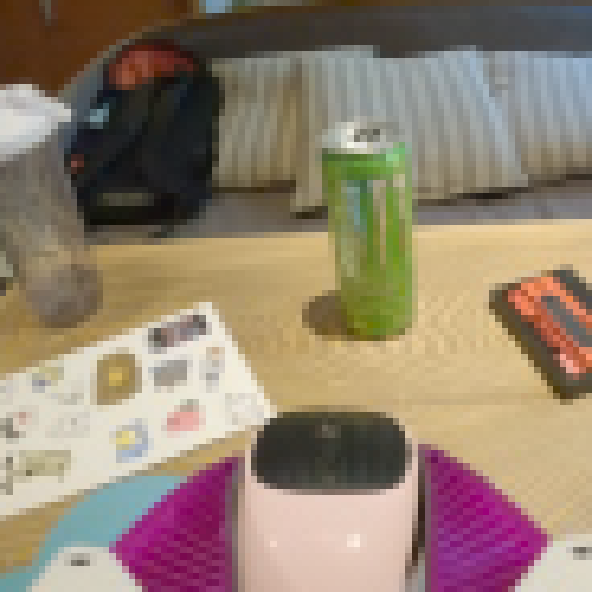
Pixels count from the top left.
Prompt: What is the depth value of the sticker sheet near (125, 395)? Tell me briefly.
Response: Depth: 16.1 in.

Prompt: Checking: how far is the pale pink computer mouse near (324, 537) from the green can near (370, 222)? Answer in a sentence.
Response: I get 10.6 in.

Prompt: What's the camera depth reading for the spot at pixel (434, 9)? Tell me briefly.
Response: Depth: 49.3 in.

